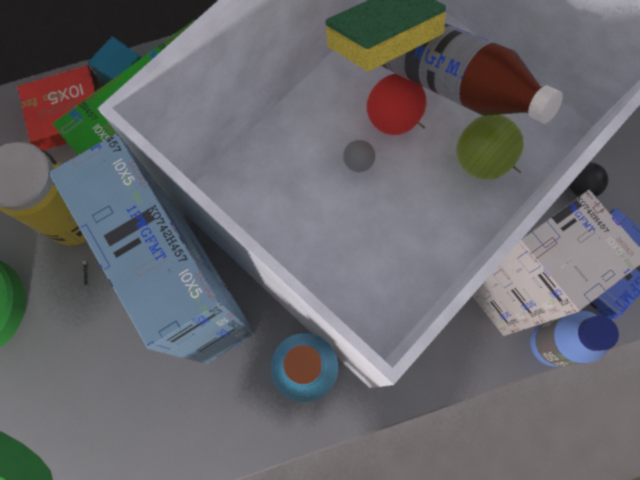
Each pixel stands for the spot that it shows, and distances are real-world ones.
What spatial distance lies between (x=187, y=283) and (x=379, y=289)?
0.878 feet

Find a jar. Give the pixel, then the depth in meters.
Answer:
(35, 193), 0.524 meters

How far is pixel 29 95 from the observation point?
0.67 metres

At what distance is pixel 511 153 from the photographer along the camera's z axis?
609 mm

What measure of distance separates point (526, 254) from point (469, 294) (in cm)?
7.5

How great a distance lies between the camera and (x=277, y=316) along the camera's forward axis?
633 millimetres

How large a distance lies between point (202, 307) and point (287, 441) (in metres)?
0.25

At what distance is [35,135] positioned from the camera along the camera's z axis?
0.66 metres

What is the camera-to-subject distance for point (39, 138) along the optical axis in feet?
2.16

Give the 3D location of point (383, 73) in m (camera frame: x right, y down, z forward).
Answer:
(0.075, -0.196, 0.701)

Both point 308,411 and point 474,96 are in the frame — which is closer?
point 474,96

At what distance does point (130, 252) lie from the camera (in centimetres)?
42.7

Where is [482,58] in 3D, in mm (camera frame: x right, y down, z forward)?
(146, -163, 535)

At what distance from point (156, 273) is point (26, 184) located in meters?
0.19

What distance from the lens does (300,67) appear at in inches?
26.41

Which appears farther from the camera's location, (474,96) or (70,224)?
(70,224)

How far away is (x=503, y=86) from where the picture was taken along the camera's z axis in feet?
1.73

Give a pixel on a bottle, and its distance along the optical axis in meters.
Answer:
(574, 339), 0.533 meters

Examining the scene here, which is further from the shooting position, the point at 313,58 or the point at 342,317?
the point at 313,58
